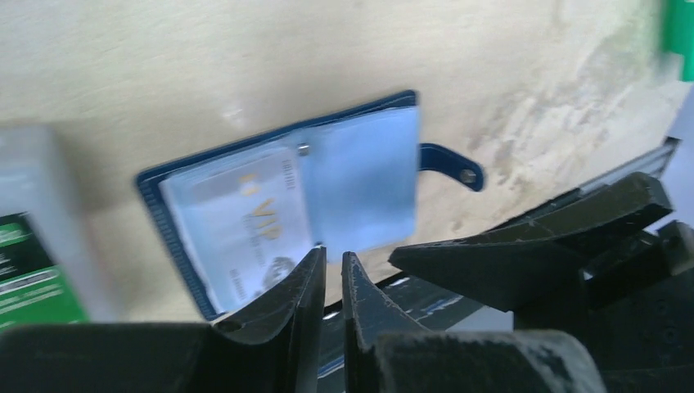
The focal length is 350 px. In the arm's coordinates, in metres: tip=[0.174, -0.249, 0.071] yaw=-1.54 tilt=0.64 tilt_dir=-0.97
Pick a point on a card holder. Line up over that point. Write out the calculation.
Card holder: at (309, 184)
Where the gripper would land: (282, 200)
Error right in the image ~ 0.017 m
Error up in the image ~ 0.005 m
Image right, in the arm's axes = (cos(yaw), sin(yaw)) = (cos(-1.54), sin(-1.54)) = (0.031, -1.000)
Image up, in the arm's axes = (-sin(yaw), cos(yaw)) = (1.000, 0.031)
Move = error right * image right + error up * image up = 0.017 * (0.031, -1.000) + 0.005 * (1.000, 0.031) = (0.006, -0.017) m
New position = tip + move = (0.174, -0.249) + (0.006, -0.017) = (0.180, -0.266) m
Length of the move = sqrt(0.006**2 + (-0.017)**2) = 0.018 m
Lined up before moving (within 0.02 m)? 0.018 < 0.02, so yes
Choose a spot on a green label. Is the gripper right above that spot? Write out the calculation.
Green label: at (39, 300)
Where the gripper would land: (282, 200)
Error right in the image ~ -0.099 m
Error up in the image ~ 0.007 m (measured parallel to the ground, though from here the point appears below the landing spot)
Image right, in the arm's axes = (cos(yaw), sin(yaw)) = (cos(-1.54), sin(-1.54)) = (0.031, -1.000)
Image up, in the arm's axes = (-sin(yaw), cos(yaw)) = (1.000, 0.031)
Move = error right * image right + error up * image up = -0.099 * (0.031, -1.000) + 0.007 * (1.000, 0.031) = (0.004, 0.099) m
New position = tip + move = (0.174, -0.249) + (0.004, 0.099) = (0.178, -0.150) m
Length of the move = sqrt(0.004**2 + 0.099**2) = 0.099 m
Lined up (within 0.02 m)? 0.099 >= 0.02, so no
